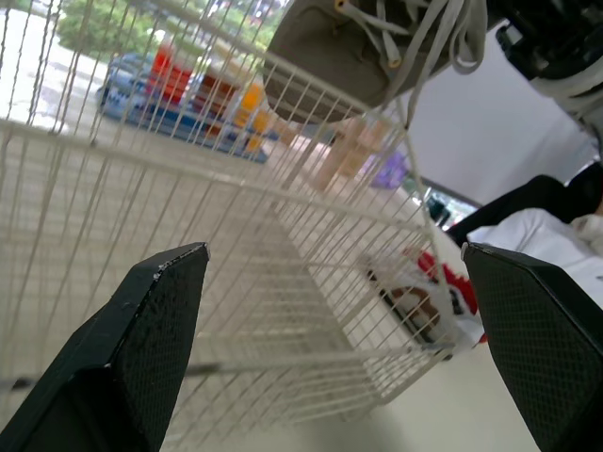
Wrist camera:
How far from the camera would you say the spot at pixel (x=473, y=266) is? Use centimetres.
Approximately 10.2 centimetres.

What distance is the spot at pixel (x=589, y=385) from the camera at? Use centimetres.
Approximately 6.2 centimetres.

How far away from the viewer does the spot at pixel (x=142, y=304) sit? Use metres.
Approximately 0.064 metres.

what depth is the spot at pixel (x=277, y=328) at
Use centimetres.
Approximately 28.1 centimetres.

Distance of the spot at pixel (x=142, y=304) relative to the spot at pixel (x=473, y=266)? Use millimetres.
Approximately 84 millimetres.

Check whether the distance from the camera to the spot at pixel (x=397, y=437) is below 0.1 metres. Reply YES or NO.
NO.

